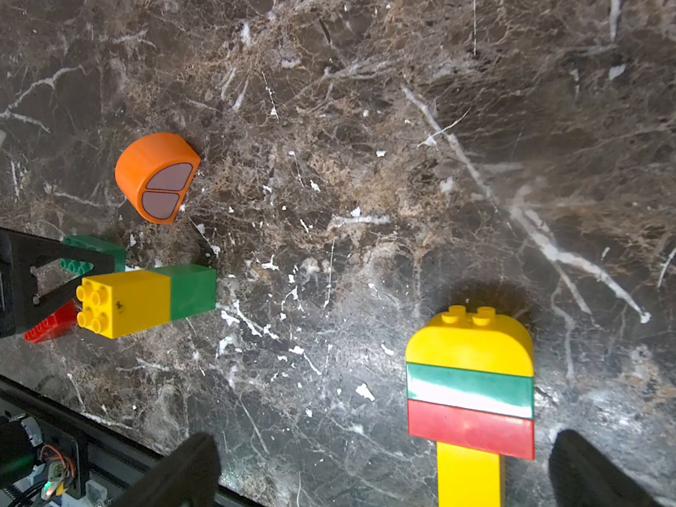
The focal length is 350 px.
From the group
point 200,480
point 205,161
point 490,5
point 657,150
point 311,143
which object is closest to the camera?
point 200,480

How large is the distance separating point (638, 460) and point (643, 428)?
0.053ft

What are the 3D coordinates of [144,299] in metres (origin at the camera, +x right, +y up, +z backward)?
(-0.127, -0.029, -0.254)

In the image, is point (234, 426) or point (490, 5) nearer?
point (490, 5)

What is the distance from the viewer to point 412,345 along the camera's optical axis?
181mm

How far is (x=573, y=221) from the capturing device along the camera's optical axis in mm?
163

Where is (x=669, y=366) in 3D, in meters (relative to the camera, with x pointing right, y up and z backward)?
(0.158, -0.050, -0.147)

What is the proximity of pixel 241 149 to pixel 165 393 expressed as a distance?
0.226 meters

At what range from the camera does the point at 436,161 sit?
7.77 inches

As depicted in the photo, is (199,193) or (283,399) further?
(199,193)

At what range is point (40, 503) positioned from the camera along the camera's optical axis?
0.474m

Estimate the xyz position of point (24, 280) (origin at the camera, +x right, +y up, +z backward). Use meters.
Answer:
(-0.217, -0.017, -0.277)

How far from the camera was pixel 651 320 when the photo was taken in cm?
14.9

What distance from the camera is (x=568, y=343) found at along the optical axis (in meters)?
0.169

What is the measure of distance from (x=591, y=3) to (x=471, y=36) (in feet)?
0.187

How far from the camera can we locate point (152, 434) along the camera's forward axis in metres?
0.367

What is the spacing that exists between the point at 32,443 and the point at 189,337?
0.291 meters

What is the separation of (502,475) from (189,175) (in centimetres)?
29.2

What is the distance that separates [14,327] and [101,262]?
0.233ft

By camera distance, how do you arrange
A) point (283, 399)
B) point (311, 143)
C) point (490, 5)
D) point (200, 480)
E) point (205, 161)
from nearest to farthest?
point (200, 480) < point (490, 5) < point (311, 143) < point (283, 399) < point (205, 161)

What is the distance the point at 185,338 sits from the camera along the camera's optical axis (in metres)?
0.328

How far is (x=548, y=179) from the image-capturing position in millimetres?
167

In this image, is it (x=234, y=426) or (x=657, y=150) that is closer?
(x=657, y=150)
